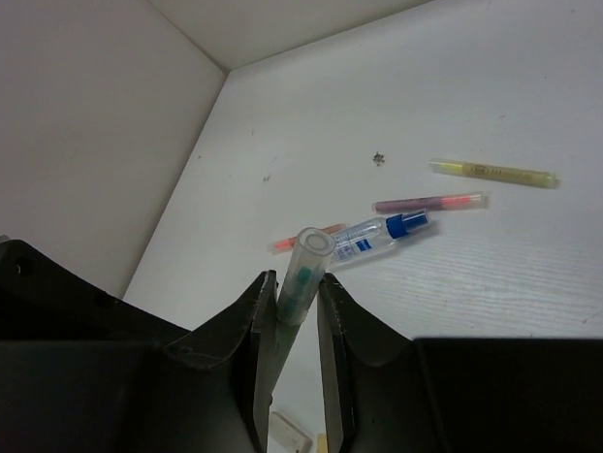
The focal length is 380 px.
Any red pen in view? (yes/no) Yes
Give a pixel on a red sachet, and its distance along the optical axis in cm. No red sachet in view
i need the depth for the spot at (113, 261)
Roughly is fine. 72 centimetres
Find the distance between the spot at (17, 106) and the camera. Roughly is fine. 59 centimetres
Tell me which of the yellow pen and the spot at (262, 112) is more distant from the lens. The spot at (262, 112)
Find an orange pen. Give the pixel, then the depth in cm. (284, 244), 50 centimetres
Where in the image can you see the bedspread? Bedspread not found
